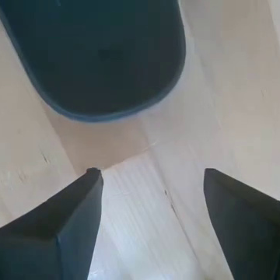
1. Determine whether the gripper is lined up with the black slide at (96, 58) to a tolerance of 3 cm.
no
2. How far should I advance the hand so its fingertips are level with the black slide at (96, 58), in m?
0.047
